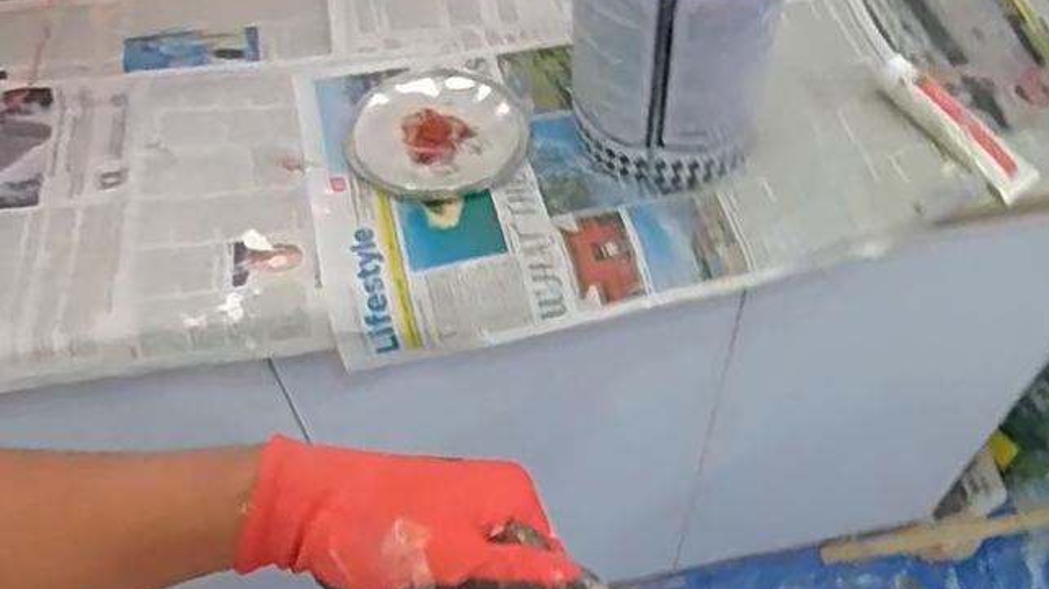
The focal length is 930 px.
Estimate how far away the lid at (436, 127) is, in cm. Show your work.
Edge pixels: (345, 135), (529, 135)
True size ≈ 16.2 cm
Size in the image = 529 - 345 = 184 px
Depth = focal length · true size / size in the image = 930 · 16.2 / 184 = 81.9 cm
